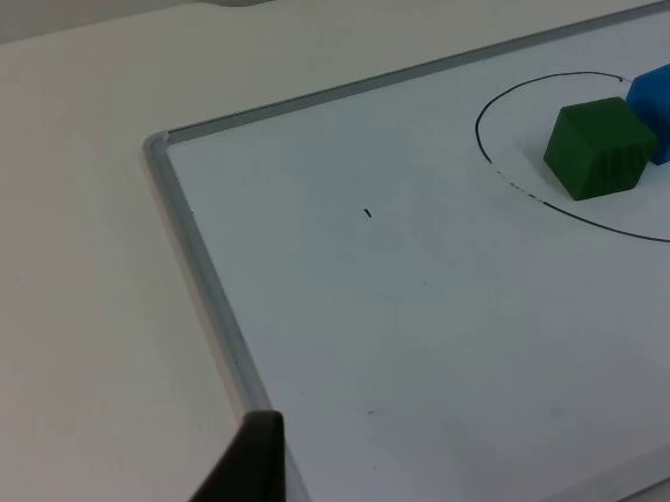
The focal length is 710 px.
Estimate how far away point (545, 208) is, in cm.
52.5
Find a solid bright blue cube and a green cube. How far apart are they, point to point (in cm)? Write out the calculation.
Solid bright blue cube: at (648, 99), depth ≈ 53.2 cm
Green cube: at (602, 145), depth ≈ 49.3 cm
Gap across the image ≈ 6.4 cm
Depth gap = 53.2 - 49.3 = 3.9 cm
Distance = sqrt(gap across the image^2 + depth gap^2) = sqrt(6.4^2 + 3.9^2) = 7.5 cm
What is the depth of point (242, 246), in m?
0.508
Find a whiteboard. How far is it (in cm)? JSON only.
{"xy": [452, 325], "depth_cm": 45.8}
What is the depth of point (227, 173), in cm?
55.9
